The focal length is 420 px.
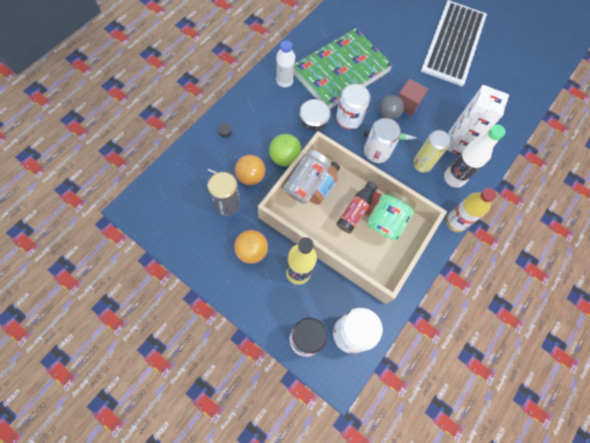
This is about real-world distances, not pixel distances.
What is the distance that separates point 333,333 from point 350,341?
14.1 cm

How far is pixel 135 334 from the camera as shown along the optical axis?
1.674 m

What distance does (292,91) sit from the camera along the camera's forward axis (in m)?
1.212

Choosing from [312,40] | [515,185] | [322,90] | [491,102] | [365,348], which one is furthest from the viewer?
[515,185]

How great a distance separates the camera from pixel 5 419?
5.069ft

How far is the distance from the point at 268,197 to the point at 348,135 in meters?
0.324

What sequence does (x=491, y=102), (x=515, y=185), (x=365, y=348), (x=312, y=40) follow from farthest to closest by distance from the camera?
(x=515, y=185) > (x=312, y=40) > (x=491, y=102) > (x=365, y=348)

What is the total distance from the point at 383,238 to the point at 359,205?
0.430 ft

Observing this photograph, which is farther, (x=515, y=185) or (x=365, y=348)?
(x=515, y=185)

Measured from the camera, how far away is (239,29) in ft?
7.363

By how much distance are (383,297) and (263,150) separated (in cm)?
49.8

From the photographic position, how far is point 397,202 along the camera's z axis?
95.7 centimetres

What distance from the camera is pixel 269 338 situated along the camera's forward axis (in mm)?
969

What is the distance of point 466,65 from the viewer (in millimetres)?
1259

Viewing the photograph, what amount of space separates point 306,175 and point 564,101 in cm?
191.7

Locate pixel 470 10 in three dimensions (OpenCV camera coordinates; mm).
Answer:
(561, -673, 1339)

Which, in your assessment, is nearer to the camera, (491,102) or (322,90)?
(491,102)

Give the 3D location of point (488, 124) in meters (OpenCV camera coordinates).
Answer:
(0.472, -0.238, 1.023)

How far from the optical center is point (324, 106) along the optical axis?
3.800 feet

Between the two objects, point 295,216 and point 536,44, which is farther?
point 536,44

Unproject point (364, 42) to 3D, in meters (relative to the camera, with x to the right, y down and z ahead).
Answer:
(0.208, -0.533, 1.253)

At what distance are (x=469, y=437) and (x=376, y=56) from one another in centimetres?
143.4

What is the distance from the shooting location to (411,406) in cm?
164.0
